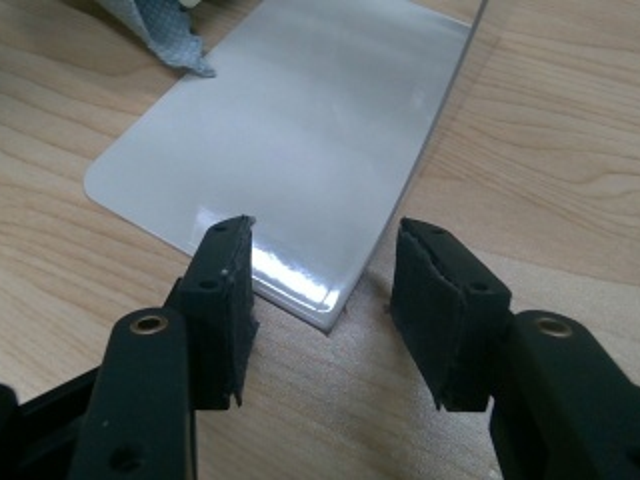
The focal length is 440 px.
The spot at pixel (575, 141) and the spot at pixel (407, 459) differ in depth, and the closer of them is the spot at pixel (407, 459).
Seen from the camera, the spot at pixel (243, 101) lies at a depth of 14.4 centimetres.
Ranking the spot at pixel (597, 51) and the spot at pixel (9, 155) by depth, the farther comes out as the spot at pixel (597, 51).
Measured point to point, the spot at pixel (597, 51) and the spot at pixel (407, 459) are 16.4 centimetres apart.
